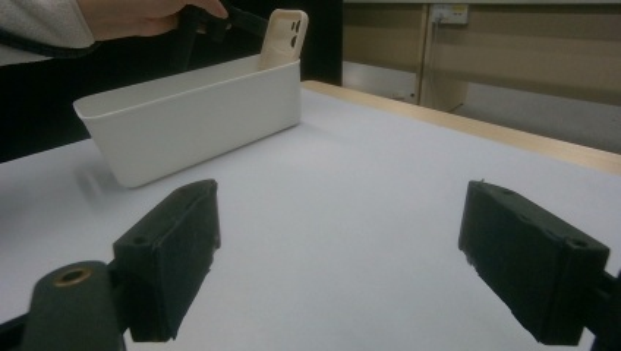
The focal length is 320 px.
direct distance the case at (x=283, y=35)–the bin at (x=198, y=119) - 192 mm
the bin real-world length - 258 mm
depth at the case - 471 mm
